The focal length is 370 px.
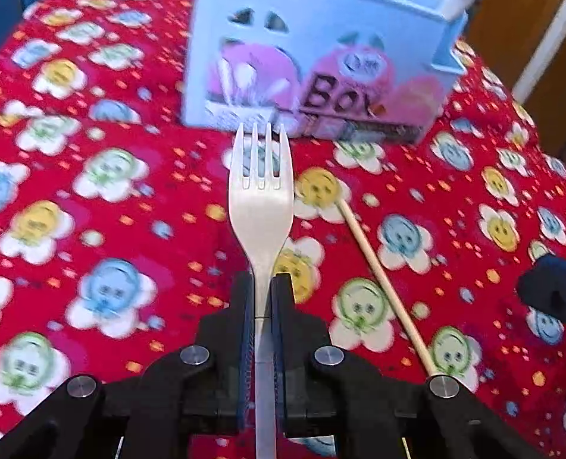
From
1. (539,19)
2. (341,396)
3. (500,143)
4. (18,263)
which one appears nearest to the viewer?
(341,396)

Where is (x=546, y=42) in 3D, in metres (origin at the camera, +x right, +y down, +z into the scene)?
(1.092, -0.715, 1.065)

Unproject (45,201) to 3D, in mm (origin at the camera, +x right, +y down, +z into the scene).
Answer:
(-128, -12, 168)

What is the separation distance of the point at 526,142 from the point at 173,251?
40.4 cm

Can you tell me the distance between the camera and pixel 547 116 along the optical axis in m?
1.108

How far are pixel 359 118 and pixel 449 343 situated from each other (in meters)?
0.154

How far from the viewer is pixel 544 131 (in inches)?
44.66

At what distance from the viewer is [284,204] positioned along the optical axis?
0.145m

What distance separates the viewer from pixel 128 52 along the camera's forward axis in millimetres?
253

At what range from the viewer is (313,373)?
0.080 meters

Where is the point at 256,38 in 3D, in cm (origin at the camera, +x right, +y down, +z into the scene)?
(-1.3, -10.2, 17.8)

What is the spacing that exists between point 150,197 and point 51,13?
0.854 ft

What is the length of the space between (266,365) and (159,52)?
257 millimetres

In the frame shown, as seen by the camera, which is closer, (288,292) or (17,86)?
(288,292)

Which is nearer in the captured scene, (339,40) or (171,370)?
(171,370)

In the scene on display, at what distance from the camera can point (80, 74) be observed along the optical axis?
229 mm

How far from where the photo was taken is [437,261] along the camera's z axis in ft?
0.672

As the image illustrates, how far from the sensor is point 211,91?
20.4 centimetres

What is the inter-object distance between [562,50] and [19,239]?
5.297 feet

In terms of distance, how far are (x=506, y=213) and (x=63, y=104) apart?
336 millimetres

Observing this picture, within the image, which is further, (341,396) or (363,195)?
(363,195)

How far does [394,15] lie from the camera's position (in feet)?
0.565

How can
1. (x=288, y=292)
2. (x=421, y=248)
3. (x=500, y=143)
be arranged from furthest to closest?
1. (x=500, y=143)
2. (x=421, y=248)
3. (x=288, y=292)
